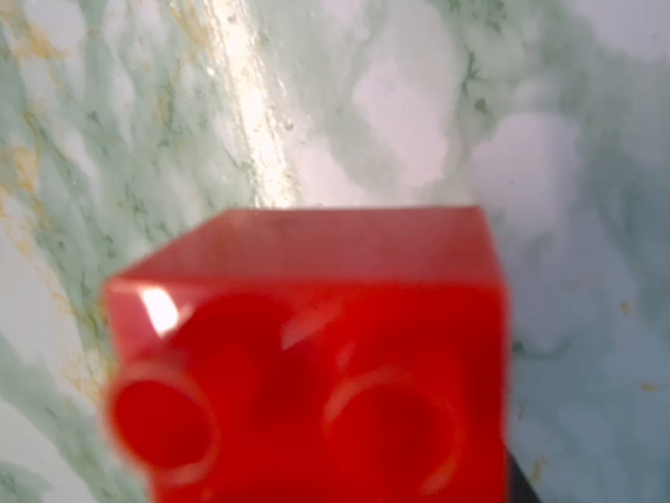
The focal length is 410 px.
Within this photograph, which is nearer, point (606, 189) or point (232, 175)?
point (606, 189)

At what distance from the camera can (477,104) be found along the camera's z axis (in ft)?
0.306

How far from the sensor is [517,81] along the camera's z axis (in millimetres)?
89

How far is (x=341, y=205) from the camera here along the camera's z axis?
11.4 cm

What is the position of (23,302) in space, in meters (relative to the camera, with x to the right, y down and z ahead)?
(-0.117, 0.016, 0.174)

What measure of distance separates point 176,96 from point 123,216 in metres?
0.044

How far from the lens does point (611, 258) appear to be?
9.4 centimetres

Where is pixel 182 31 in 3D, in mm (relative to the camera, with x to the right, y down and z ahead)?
(-42, -58, 115)

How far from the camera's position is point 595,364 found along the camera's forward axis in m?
0.103

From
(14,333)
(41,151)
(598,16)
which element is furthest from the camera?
(14,333)

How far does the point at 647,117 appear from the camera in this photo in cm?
8.2

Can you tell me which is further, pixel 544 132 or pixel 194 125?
pixel 194 125

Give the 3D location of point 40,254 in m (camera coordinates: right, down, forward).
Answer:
(-0.104, 0.000, 0.163)

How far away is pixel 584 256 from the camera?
96mm

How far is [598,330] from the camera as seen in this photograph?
10.0 cm

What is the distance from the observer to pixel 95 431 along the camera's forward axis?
7.23 inches

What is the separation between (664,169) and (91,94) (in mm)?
159

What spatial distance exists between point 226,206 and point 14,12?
8.7 centimetres

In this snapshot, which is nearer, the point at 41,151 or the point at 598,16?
the point at 598,16

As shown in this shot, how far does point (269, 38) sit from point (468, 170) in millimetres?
61

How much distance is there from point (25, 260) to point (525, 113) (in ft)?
0.582

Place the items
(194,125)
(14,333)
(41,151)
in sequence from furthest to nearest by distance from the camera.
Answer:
1. (14,333)
2. (41,151)
3. (194,125)
